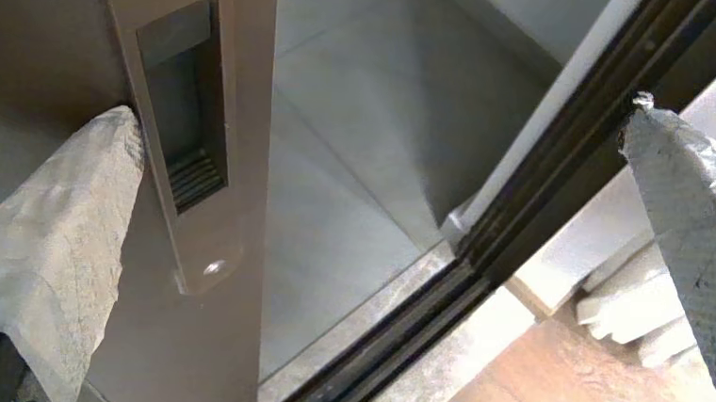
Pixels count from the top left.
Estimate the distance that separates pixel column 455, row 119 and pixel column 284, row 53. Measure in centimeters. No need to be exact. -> 44 cm
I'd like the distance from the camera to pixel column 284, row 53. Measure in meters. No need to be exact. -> 1.46 m
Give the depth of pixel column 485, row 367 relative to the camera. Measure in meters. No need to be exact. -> 1.19 m
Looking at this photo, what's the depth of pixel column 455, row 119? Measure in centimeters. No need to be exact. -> 147 cm
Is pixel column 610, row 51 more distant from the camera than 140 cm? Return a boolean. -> False
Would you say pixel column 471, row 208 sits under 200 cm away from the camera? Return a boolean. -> True
